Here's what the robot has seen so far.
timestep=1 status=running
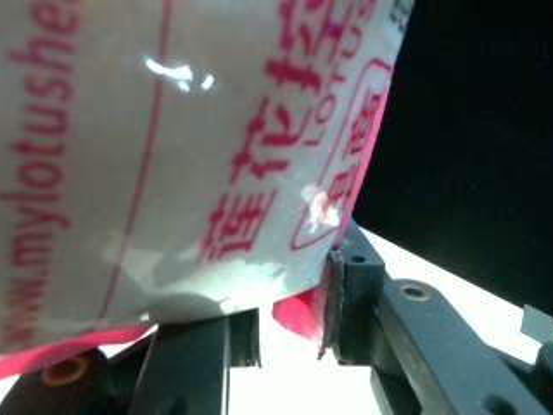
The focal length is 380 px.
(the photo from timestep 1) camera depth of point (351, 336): 82 mm.
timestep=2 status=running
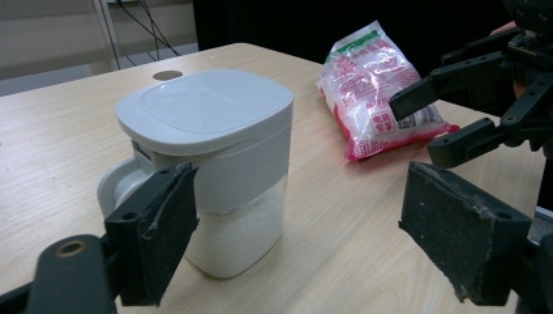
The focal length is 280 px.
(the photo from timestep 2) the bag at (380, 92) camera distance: 315 mm.
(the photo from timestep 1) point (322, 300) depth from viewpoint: 84 mm.
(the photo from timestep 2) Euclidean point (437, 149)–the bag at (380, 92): 145 mm.
